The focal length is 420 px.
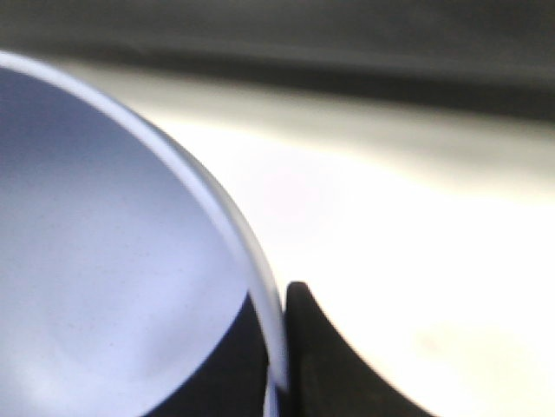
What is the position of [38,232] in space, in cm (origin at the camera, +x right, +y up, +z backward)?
(-8.2, -1.1, -14.5)

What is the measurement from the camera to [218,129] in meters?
0.374

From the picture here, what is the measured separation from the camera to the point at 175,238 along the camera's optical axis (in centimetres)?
13.8

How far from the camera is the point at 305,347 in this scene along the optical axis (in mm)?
81

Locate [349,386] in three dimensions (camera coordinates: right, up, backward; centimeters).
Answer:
(1.1, -3.0, -6.9)

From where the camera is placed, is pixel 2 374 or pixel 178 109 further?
pixel 178 109

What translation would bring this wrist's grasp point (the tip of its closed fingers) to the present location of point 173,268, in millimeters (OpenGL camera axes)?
(-37, 9, -25)

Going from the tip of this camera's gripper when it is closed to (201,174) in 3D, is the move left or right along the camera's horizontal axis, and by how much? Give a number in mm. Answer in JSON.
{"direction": "left", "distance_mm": 20}

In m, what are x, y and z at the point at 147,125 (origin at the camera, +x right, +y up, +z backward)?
(-0.032, 0.018, -0.102)

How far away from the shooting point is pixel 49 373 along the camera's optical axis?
15.1 centimetres

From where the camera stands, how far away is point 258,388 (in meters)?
0.068

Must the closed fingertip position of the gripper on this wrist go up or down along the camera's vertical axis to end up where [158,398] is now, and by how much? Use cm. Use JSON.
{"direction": "down", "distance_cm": 3.6}

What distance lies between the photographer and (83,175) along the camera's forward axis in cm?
13.5

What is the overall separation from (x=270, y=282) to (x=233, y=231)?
1.7cm

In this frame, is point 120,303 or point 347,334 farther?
point 347,334

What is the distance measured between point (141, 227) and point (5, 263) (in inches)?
1.98

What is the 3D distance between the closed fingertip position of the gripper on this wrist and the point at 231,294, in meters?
0.025

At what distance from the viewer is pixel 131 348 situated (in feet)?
0.490

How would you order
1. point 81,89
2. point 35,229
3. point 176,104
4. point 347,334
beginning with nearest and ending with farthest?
1. point 81,89
2. point 35,229
3. point 347,334
4. point 176,104

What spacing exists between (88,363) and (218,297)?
56 mm

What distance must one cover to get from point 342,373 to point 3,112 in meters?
0.112

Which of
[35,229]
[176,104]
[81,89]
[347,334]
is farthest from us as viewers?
[176,104]

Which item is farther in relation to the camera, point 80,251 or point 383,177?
point 383,177

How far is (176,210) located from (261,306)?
5.1 centimetres

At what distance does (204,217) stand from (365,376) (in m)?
0.075

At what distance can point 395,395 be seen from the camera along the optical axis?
0.066 m

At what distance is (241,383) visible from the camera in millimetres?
70
